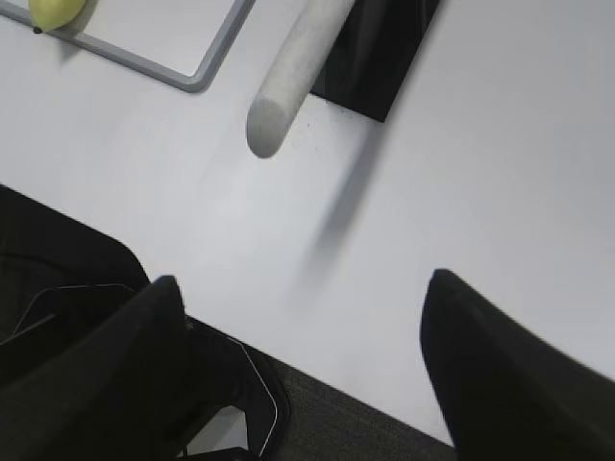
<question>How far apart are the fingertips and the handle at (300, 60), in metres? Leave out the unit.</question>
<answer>0.124</answer>
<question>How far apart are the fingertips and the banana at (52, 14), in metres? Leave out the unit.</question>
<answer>0.335</answer>
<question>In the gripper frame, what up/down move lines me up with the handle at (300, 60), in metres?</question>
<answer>0.049 up</answer>
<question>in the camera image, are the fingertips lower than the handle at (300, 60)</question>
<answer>yes</answer>
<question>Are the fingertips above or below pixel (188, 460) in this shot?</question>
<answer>above</answer>
